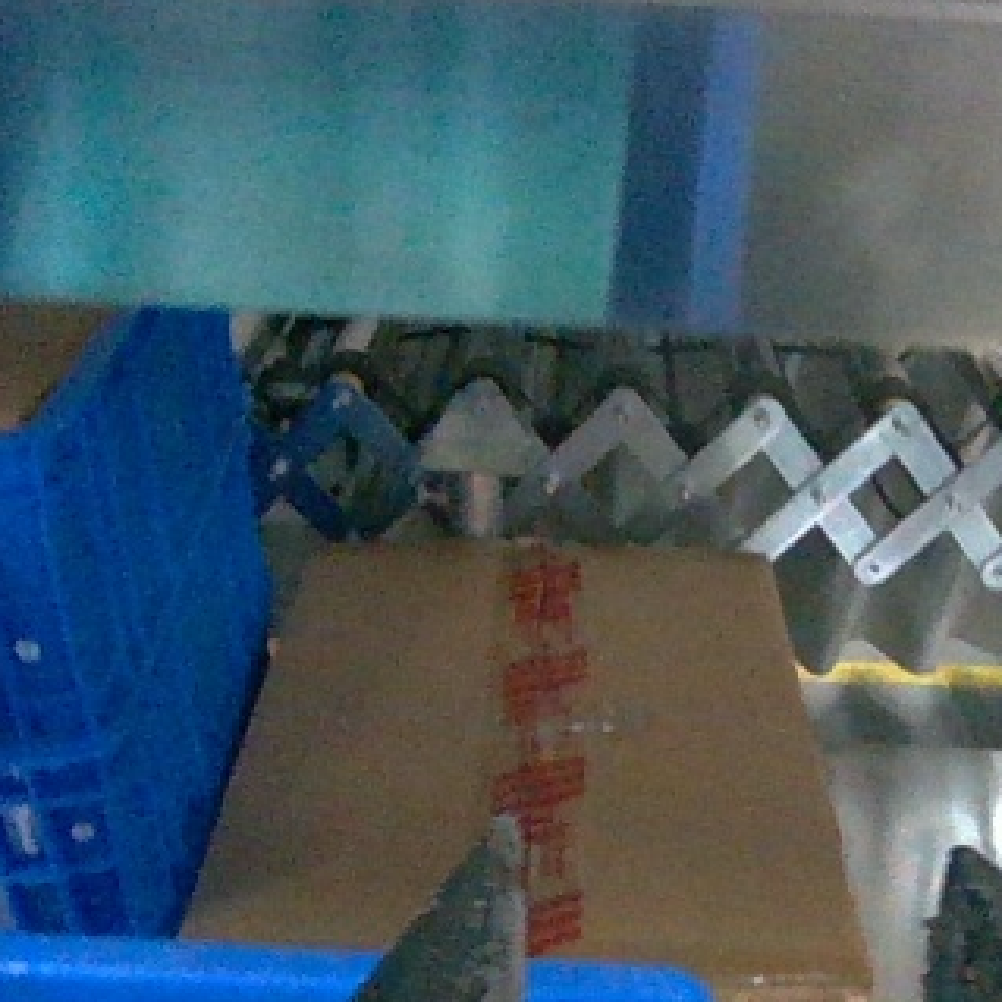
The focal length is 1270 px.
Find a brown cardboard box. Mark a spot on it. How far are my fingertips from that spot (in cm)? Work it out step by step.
Where the fingertips would meet: pixel (715, 874), depth ≈ 10.1 cm
Brown cardboard box: pixel (595, 692), depth ≈ 88.4 cm
Forward = object depth - fingertip depth = 88.4 - 10.1 = 78.3 cm
Right of the fingertips ≈ -1.5 cm
Down from the fingertips ≈ 5.0 cm
Straight-line distance = sqrt(forward^2 + right^2 + down^2) = sqrt(78.3^2 + (-1.5)^2 + 5.0^2) = 78.5 cm
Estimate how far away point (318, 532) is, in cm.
110.2
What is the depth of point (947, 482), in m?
1.061
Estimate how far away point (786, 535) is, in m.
1.087
